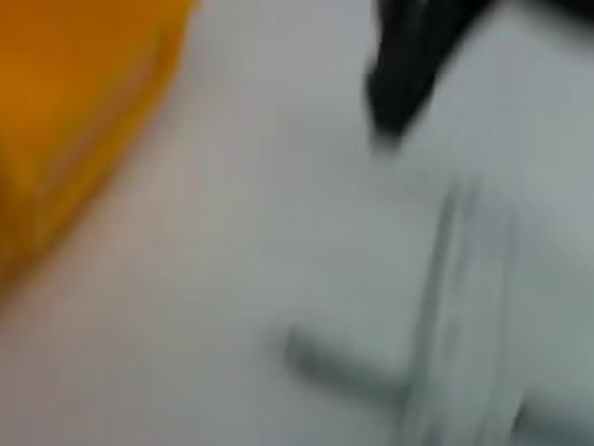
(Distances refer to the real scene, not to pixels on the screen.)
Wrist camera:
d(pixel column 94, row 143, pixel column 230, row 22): 16.7 centimeters
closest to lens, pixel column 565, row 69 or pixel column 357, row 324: pixel column 357, row 324
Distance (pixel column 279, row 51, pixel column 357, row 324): 16.7 centimeters
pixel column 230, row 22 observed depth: 55.5 centimeters
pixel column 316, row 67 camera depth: 54.9 centimeters
